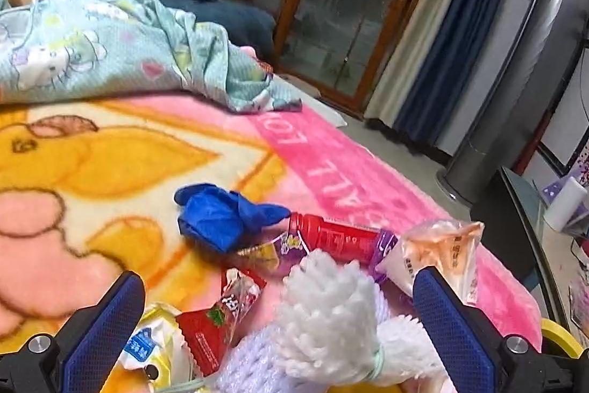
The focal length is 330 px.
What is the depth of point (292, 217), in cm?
26.1
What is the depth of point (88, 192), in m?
0.242
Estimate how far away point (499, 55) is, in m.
1.686
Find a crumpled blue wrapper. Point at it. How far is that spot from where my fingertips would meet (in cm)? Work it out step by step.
Where the fingertips would meet: at (273, 272), depth ≈ 13.1 cm
Crumpled blue wrapper: at (221, 213), depth ≈ 22.2 cm
Ahead = object depth − fingertip depth = 22.2 − 13.1 = 9.1 cm
Right of the fingertips ≈ -3.5 cm
Down from the fingertips ≈ -1.6 cm
Straight-line distance = √(ahead² + right² + down²) = √(9.1² + (-3.5)² + (-1.6)²) = 9.9 cm
